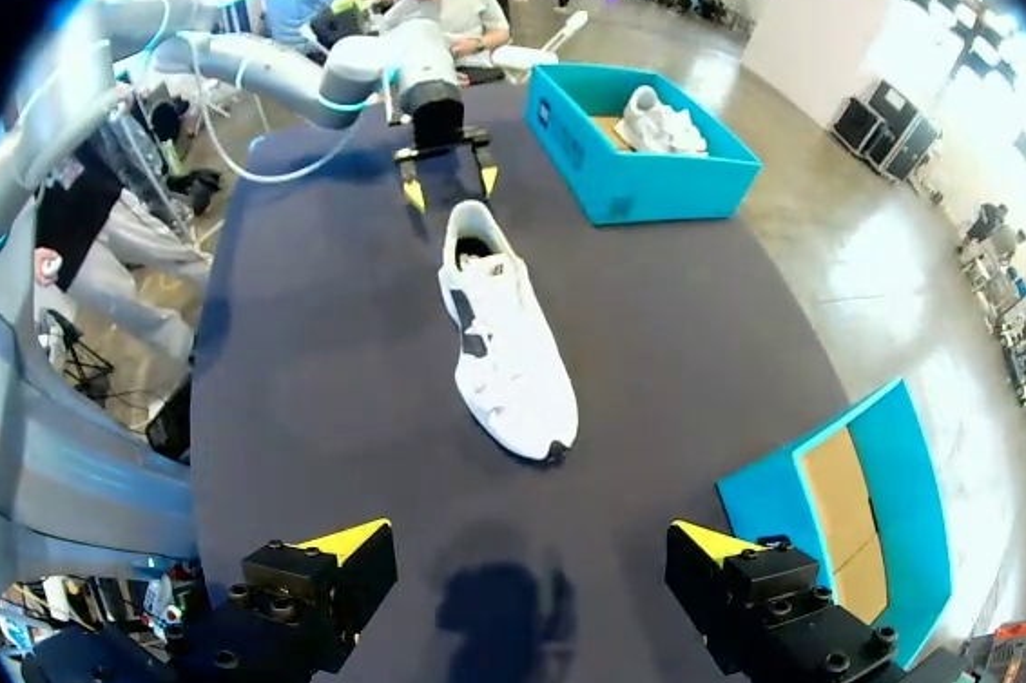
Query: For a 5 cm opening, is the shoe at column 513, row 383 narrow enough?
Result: No.
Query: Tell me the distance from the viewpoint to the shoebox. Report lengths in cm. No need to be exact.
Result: 48 cm.
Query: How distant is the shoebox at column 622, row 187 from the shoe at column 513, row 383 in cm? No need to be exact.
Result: 34 cm.
